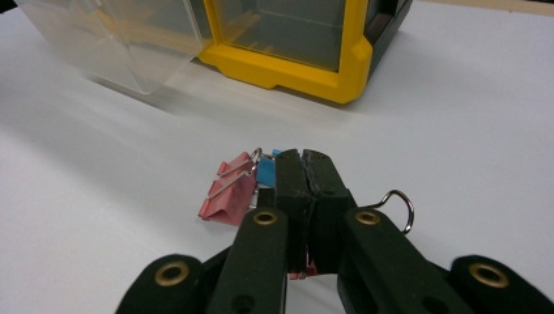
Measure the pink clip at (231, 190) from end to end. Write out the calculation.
Actual size: about 4.4 cm
Endpoints: (218, 221), (248, 155)
Size in pixels = sqrt((248 - 218)^2 + (221 - 155)^2) = 72 px
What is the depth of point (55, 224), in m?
0.18
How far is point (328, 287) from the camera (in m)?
0.14
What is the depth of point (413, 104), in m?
0.22
